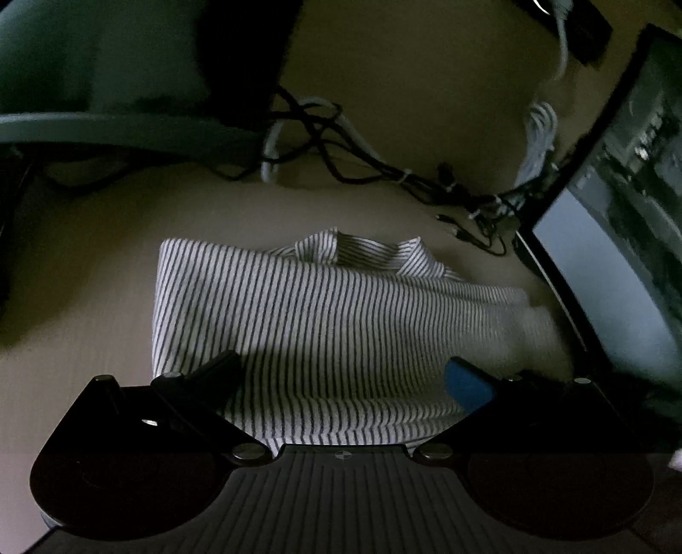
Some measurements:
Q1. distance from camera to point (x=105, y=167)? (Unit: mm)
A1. Around 216 millimetres

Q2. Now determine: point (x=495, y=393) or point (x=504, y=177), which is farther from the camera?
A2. Point (x=504, y=177)

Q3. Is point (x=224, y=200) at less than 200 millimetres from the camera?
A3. No

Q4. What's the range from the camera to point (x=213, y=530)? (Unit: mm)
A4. Around 37 millimetres

